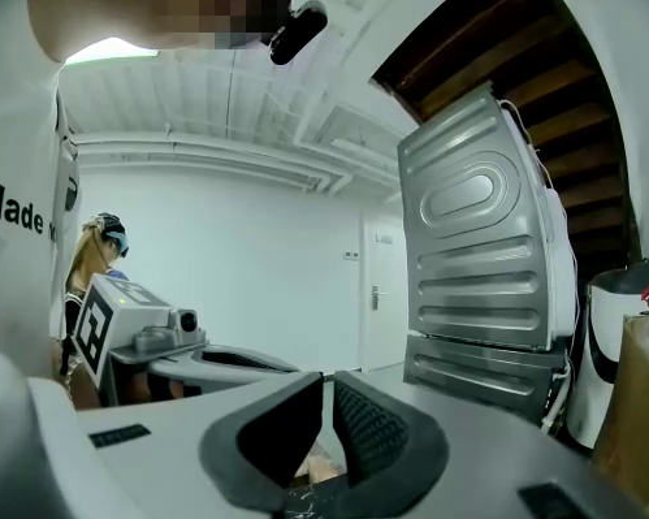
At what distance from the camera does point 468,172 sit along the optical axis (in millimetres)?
503

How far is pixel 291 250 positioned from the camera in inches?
84.49

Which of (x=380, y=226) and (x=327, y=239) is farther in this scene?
(x=380, y=226)

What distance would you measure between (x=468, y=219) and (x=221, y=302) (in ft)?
6.55

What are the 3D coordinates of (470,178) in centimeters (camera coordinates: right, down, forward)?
(45.7, -26.5, 51.9)

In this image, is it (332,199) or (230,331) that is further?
(332,199)

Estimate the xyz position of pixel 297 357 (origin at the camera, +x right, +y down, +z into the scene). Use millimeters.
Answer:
(-304, 1060, 1975)

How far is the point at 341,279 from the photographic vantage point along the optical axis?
2333mm

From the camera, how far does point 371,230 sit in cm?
263.1

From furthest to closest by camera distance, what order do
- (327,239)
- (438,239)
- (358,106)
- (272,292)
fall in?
(327,239)
(272,292)
(358,106)
(438,239)

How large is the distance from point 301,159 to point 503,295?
6.281 ft

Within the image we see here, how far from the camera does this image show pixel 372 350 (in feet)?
7.66

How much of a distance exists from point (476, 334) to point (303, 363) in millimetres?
1889

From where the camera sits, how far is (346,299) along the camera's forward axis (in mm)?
2313

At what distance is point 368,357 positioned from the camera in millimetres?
2299

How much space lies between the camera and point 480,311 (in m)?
0.51

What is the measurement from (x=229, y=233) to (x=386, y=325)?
222.7cm

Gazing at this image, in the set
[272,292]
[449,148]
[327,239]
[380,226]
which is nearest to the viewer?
[449,148]

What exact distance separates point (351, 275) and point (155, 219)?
2245 mm

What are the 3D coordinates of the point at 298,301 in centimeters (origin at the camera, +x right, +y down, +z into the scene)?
(-28.4, 45.0, 208.5)

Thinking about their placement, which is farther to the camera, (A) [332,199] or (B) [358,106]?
(A) [332,199]

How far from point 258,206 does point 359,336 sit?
194.0 cm

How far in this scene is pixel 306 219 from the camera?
2.27m
